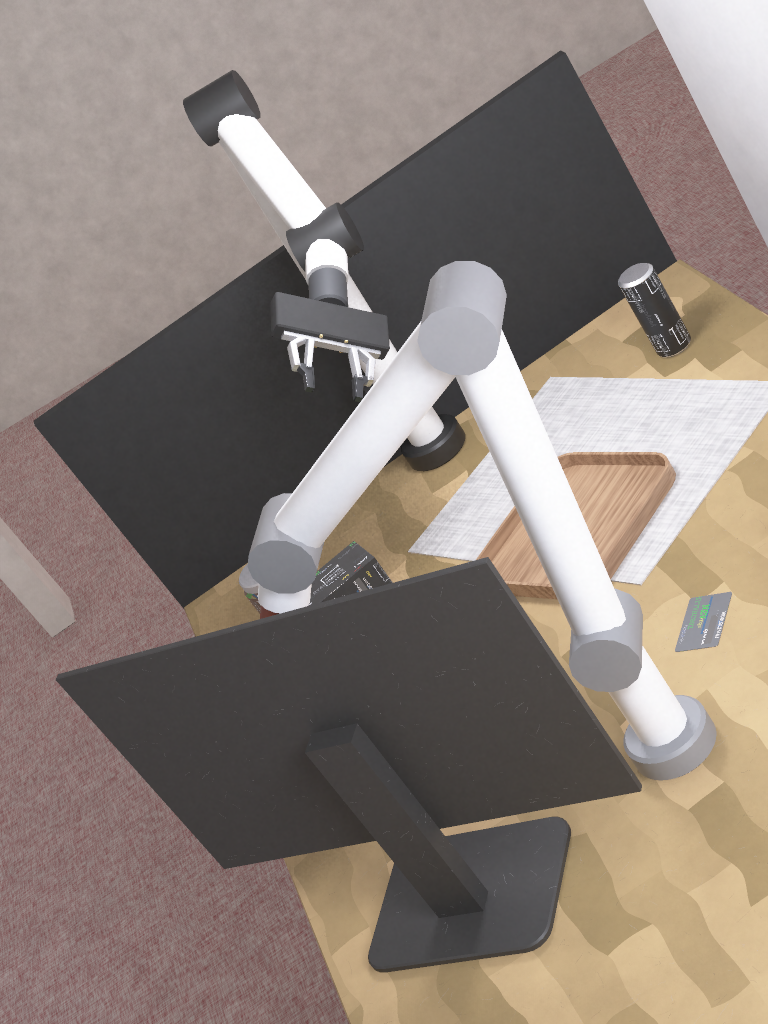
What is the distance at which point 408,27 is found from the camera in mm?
5249

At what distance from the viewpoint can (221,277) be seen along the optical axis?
556.4 centimetres

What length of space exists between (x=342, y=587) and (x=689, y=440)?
538 millimetres

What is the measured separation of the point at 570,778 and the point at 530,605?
1.721 ft

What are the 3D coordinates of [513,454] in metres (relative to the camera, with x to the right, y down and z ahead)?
(0.120, -0.053, 1.608)

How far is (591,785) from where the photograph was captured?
167.7cm

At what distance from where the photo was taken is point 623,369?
2490 mm

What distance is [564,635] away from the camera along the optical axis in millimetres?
2102

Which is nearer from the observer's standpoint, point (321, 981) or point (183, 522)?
point (183, 522)

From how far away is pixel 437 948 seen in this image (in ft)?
5.919

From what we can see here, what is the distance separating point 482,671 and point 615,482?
728 mm

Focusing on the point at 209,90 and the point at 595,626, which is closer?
the point at 595,626

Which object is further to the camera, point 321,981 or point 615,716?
point 321,981

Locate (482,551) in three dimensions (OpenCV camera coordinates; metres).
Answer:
(0.129, 0.052, 2.284)

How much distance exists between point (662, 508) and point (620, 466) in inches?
5.20

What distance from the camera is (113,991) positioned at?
3.252 metres

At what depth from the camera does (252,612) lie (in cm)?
252.8
